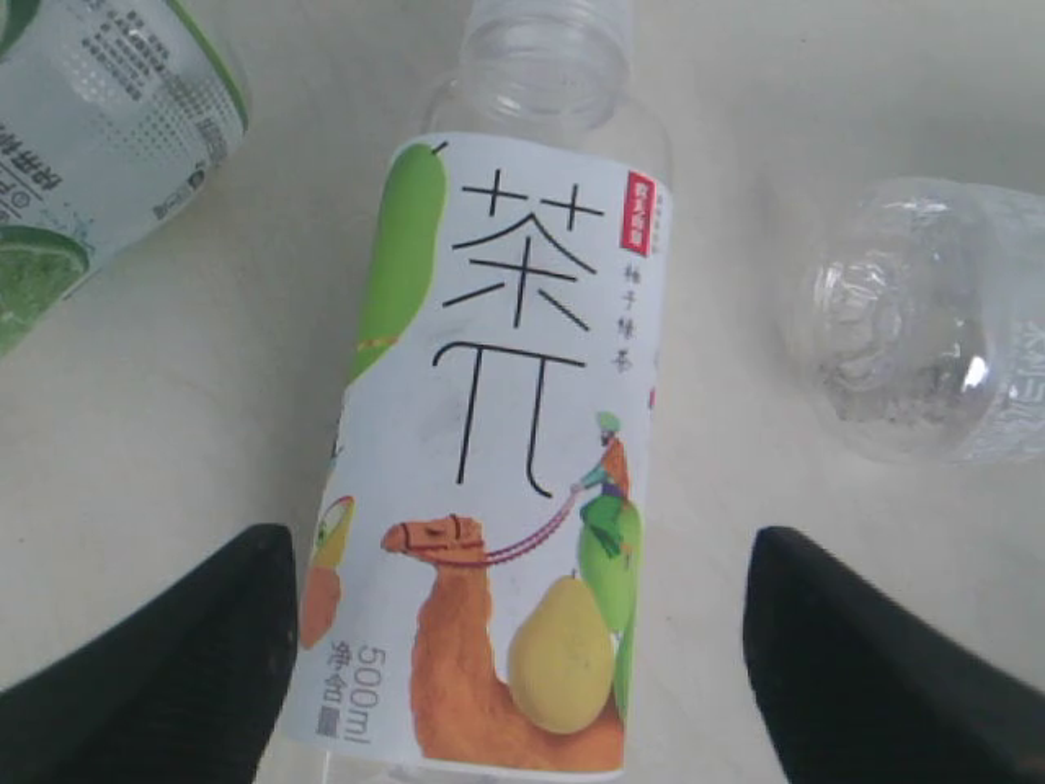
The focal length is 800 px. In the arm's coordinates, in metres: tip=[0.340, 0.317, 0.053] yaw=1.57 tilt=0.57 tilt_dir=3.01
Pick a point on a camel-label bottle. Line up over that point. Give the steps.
Camel-label bottle: at (508, 474)
Going straight down, the gripper lands at: (521, 580)
Offset right in the image ≈ -0.002 m
Offset up in the image ≈ 0.017 m
Image right, in the arm's axes = (cos(yaw), sin(yaw)) = (cos(1.57), sin(1.57)) = (0.001, 1.000)
Image up, in the arm's axes = (-sin(yaw), cos(yaw)) = (-1.000, 0.001)
Move = offset right × image right + offset up × image up = -0.002 × (0.001, 1.000) + 0.017 × (-1.000, 0.001) = (-0.017, -0.002) m
Goal = tip + move = (0.340, 0.317) + (-0.017, -0.002) = (0.323, 0.315) m
Distance to move = √((-0.017)² + (-0.002)²) = 0.017 m
Lined up before the move (within 0.02 m)? 0.017 < 0.02, so yes
